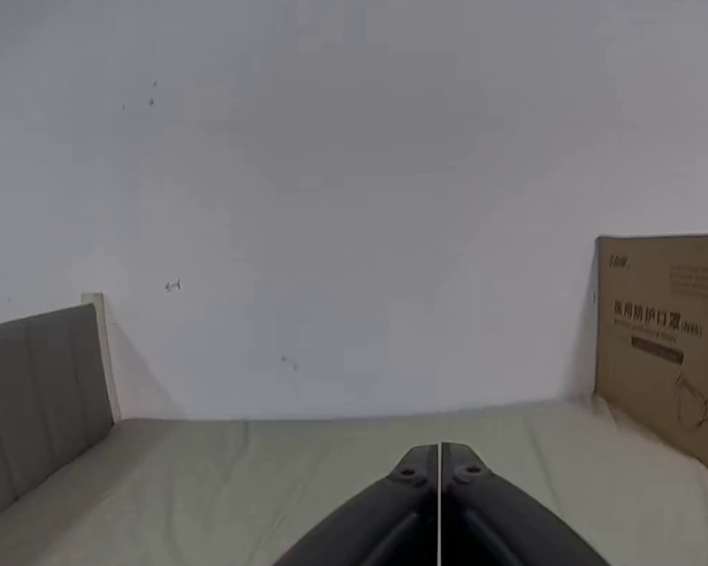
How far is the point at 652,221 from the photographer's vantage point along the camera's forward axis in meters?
1.06

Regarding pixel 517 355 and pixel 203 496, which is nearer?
pixel 203 496

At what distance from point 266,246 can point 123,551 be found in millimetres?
813

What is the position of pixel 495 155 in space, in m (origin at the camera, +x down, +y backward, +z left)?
(-0.369, -1.069, -0.396)

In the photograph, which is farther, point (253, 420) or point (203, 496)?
point (253, 420)

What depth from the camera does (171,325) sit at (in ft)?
3.71

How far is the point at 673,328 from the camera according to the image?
0.73 m

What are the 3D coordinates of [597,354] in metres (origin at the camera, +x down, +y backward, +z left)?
(0.228, -1.089, -0.750)

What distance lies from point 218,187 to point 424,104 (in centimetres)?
62.4

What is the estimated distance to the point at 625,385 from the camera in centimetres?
92.7

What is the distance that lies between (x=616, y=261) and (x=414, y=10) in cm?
97.3

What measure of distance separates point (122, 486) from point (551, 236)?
1.28 meters

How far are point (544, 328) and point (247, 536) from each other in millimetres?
956

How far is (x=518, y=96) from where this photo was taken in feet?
3.44

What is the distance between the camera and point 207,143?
1092mm

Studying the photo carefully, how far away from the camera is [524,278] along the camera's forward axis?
1.09m

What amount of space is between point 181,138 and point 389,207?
2.133ft

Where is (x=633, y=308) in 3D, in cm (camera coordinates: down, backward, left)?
(7.1, -90.0, -74.1)

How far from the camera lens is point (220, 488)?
29.54 inches

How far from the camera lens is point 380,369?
1119 millimetres
